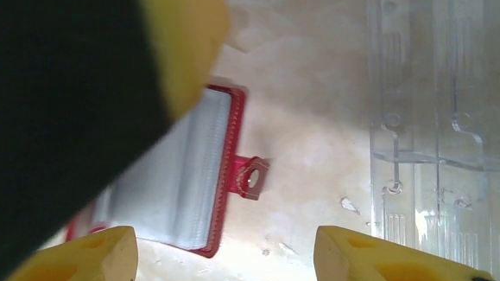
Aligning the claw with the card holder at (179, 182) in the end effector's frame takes 3 cm to the left and 6 cm down.
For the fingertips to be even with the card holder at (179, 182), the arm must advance 10 cm.
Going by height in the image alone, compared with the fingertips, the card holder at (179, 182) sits higher.
